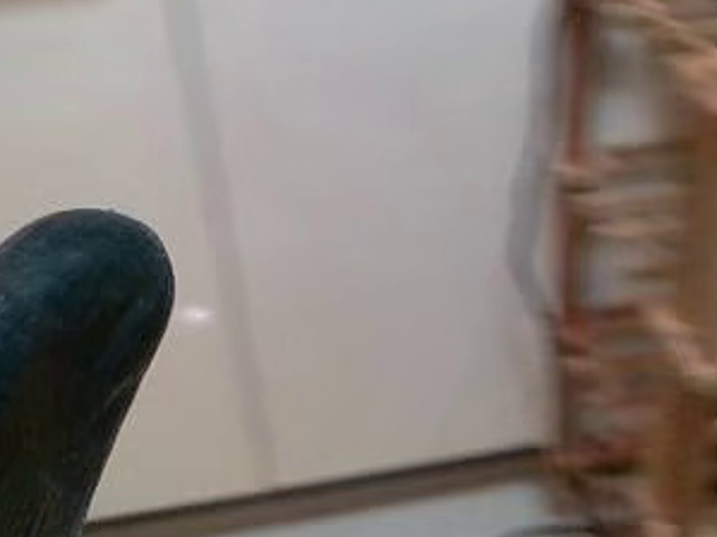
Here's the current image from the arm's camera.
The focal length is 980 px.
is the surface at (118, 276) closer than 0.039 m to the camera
Nope.
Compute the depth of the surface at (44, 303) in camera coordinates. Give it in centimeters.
7.9 cm.
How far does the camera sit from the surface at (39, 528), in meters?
0.077 m.
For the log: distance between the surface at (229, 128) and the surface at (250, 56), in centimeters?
6.4 cm.
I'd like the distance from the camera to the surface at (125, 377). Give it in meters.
0.098 m.
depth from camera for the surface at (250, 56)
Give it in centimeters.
74.5 cm.
